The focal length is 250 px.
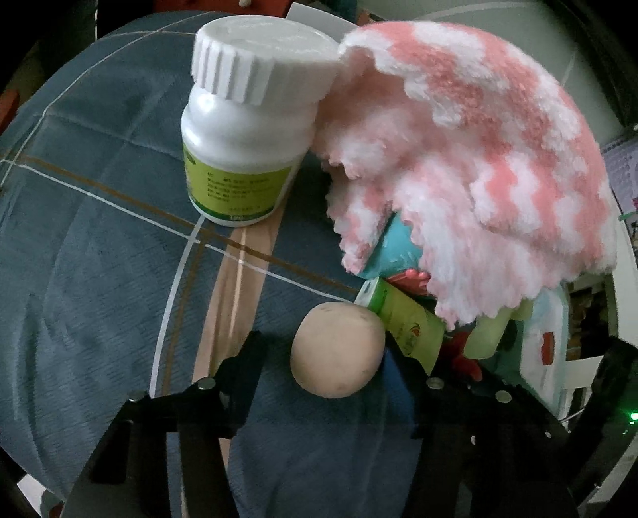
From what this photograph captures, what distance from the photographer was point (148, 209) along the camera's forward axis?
87 millimetres

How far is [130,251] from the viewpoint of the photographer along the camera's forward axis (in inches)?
3.16

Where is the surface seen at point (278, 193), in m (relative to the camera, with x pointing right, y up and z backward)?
(-0.015, 0.031, -0.091)

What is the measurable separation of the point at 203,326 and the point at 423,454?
0.288ft

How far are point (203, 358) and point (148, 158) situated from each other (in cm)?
9.9

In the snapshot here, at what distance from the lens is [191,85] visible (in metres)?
0.106

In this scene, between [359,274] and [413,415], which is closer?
[413,415]

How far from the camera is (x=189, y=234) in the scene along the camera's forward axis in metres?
0.093

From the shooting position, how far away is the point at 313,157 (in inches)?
5.09

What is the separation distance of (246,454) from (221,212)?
3.91 inches

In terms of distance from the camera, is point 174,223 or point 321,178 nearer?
point 174,223

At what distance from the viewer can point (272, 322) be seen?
9.9 cm

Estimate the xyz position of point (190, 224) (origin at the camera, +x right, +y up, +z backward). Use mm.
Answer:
(-55, 21, -94)

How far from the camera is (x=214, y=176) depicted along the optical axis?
70 mm

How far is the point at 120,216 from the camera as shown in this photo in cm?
8.0

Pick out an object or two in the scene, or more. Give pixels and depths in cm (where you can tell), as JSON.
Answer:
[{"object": "capped white bottle", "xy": [248, 130]}, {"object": "blue plaid bedspread", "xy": [99, 247]}, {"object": "green-and-white carton", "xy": [403, 318], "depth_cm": 10.5}]

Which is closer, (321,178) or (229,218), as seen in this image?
(229,218)
